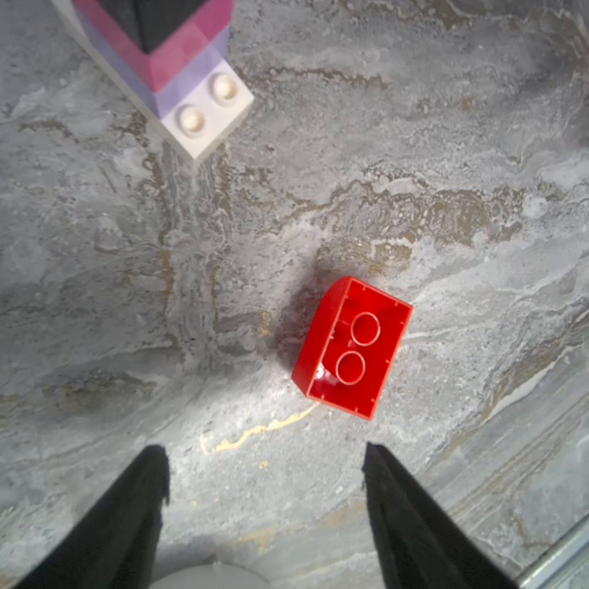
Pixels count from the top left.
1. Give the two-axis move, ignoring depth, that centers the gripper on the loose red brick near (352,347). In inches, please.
1.4 right and 0.1 up
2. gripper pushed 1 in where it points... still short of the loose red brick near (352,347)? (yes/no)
yes
